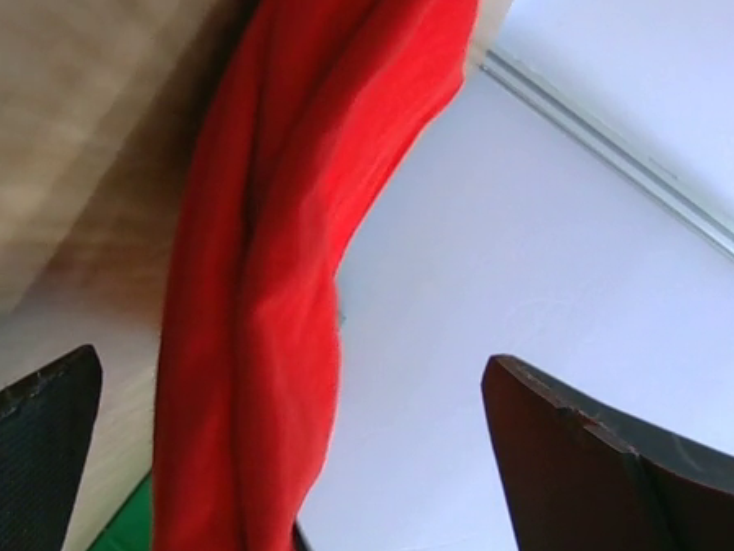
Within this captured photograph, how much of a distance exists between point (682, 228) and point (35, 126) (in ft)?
2.827

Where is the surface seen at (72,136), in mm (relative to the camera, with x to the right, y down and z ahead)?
(-46, -22, 97)

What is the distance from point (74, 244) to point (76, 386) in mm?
29

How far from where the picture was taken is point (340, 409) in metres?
0.862

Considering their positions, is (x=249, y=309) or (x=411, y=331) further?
(x=411, y=331)

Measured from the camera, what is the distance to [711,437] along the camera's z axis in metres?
0.840

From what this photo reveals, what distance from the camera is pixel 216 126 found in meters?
0.118

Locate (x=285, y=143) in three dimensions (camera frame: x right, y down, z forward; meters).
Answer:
(-0.016, -0.025, 0.120)

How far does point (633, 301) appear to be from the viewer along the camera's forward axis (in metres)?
0.837

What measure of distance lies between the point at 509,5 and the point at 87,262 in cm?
59.7

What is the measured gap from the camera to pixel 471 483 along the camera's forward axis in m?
0.859

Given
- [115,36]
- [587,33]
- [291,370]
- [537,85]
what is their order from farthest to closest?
[537,85] > [587,33] > [291,370] > [115,36]

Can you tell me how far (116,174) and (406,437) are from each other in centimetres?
78.2

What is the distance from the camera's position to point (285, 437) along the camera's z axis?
5.26 inches

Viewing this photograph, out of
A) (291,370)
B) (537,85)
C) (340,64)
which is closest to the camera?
(340,64)

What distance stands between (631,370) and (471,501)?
0.266 m

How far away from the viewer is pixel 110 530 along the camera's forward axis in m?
0.623

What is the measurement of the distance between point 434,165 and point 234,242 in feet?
2.421

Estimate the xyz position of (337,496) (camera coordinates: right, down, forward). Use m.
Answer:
(-0.041, 0.299, 0.868)

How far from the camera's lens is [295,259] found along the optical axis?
0.124 meters

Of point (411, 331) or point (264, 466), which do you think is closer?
point (264, 466)

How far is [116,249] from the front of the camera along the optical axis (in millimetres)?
147
